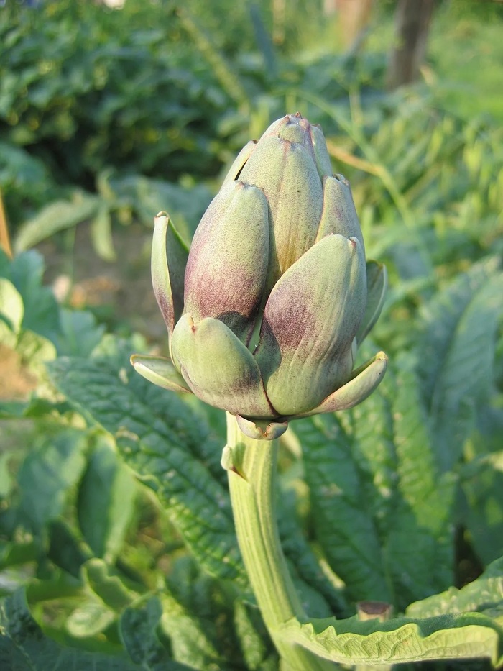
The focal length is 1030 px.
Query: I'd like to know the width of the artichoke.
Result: 70 mm.
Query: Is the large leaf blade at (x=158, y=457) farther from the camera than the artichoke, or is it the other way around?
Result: The large leaf blade.
